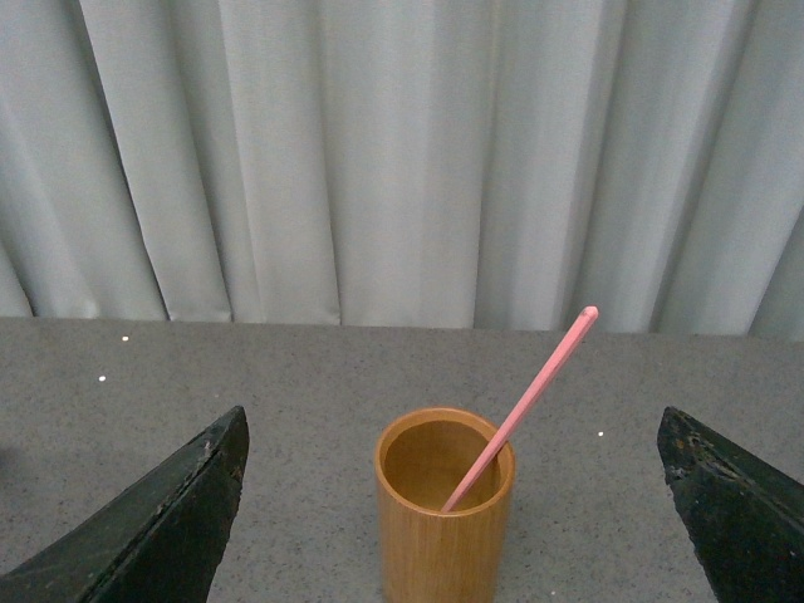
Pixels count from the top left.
From the fingertips, the distance to the cup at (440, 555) comes to 20.8 centimetres.
